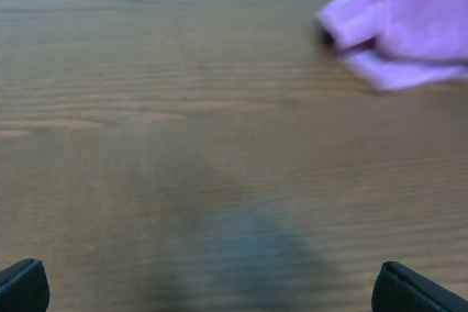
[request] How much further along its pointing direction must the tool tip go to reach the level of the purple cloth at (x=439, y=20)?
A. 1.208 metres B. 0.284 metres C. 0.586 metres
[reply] B.
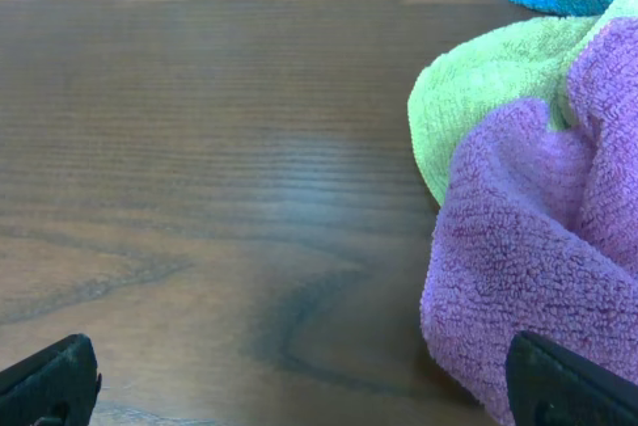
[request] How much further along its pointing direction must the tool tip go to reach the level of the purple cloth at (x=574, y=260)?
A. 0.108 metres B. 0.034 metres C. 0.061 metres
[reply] B.
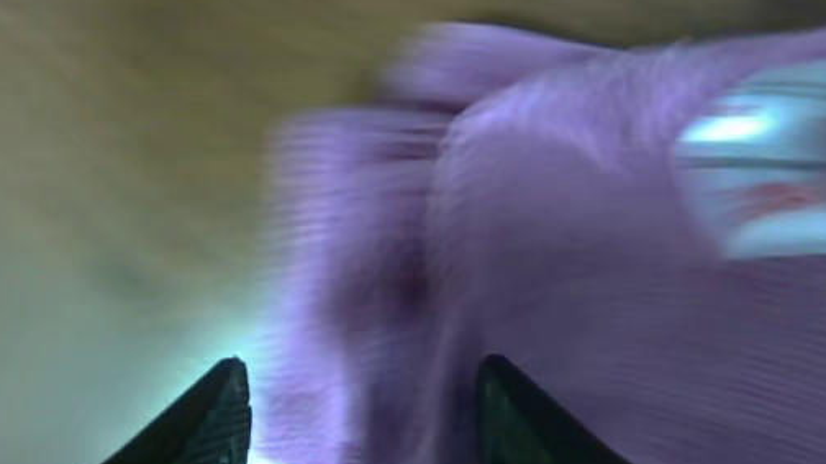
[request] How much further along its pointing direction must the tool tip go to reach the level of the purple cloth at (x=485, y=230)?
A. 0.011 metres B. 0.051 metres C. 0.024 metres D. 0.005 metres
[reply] B.
